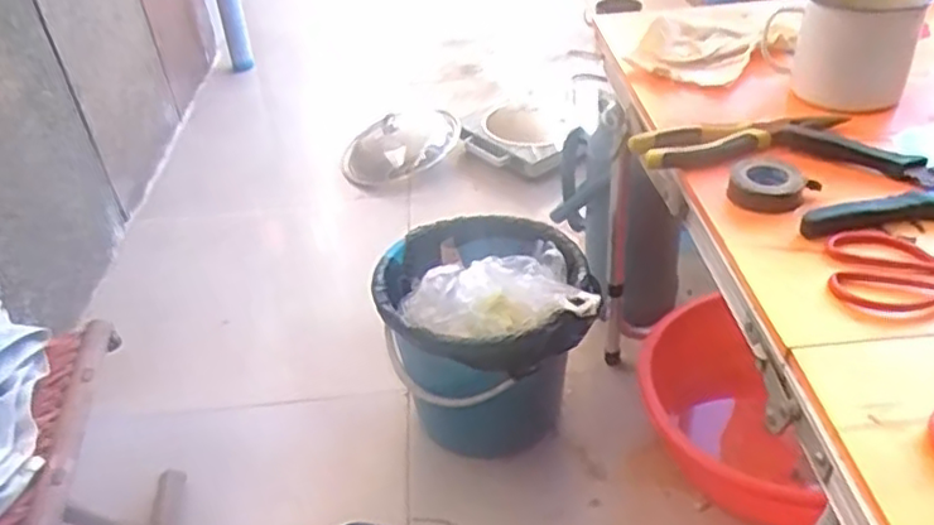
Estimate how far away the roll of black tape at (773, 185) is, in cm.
58.4
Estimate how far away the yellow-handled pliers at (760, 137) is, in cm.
64.7
